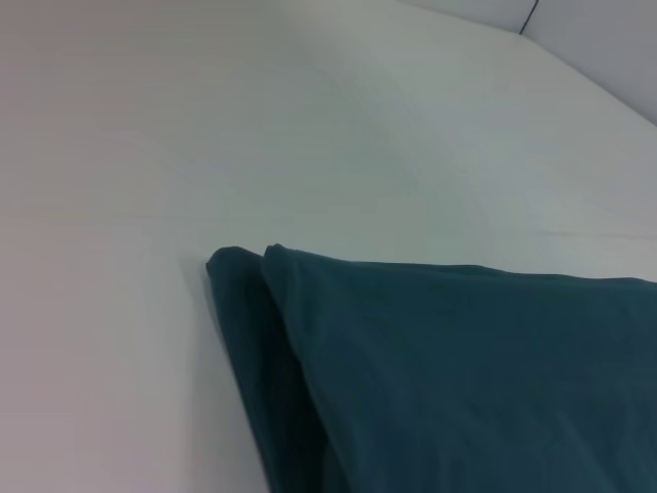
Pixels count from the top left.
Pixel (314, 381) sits 273 millimetres from the camera.
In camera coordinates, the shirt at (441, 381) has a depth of 308 millimetres.
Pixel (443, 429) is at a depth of 281 millimetres.
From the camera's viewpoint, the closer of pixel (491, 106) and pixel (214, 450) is pixel (214, 450).
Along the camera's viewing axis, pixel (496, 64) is 877 millimetres out.
